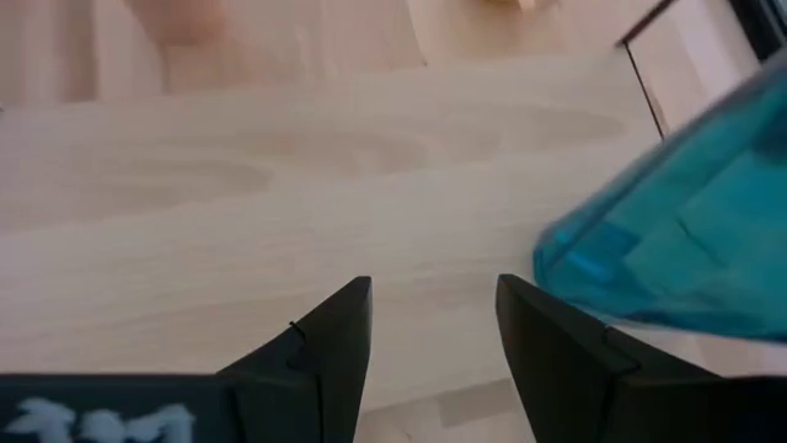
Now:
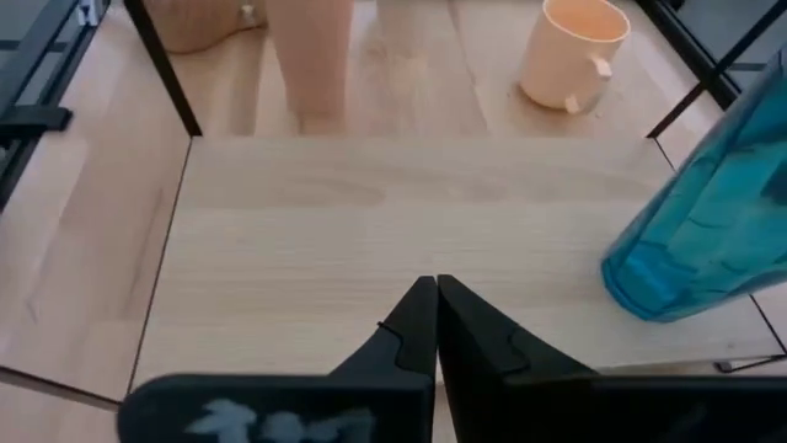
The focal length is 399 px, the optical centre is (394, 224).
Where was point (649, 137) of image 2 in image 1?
[621, 44]
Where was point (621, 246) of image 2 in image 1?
[567, 231]
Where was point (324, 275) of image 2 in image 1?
[197, 303]
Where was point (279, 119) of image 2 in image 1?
[134, 57]
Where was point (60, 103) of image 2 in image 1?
out of view
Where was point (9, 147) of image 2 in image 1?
out of view
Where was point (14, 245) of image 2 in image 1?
out of view
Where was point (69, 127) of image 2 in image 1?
out of view
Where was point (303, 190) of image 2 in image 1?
[159, 182]
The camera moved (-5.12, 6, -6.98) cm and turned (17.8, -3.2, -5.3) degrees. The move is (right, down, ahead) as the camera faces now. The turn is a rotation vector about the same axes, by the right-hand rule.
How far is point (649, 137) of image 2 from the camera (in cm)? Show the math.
In image 1: (621, 44)
Lens distortion: small
Corrected for the turn = (621, 44) rotated by (-17.8, 3.2, 5.3) degrees = (642, 196)
Parallax in y = 196 - 137 = 59 px
Pixels from centre = 196 - 224 = -28 px
Depth = (focal length * move down - pixels from centre * move ahead) / parallax = (399 * 6 - (-28) * (-6.98)) / 59 = (2394 - 195.44) / 59 = 2198.56 / 59 = 37.3 cm
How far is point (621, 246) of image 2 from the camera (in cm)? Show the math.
In image 1: (567, 231)
Lens distortion: small
Corrected for the turn = (567, 231) rotated by (-17.8, 3.2, 5.3) degrees = (599, 381)
Parallax in y = 381 - 246 = 135 px
Pixels from centre = 381 - 224 = 157 px
Depth = (focal length * move down - pixels from centre * move ahead) / parallax = (399 * 6 - 157 * (-6.98)) / 135 = (2394 - (-1095.86)) / 135 = 3489.86 / 135 = 25.9 cm
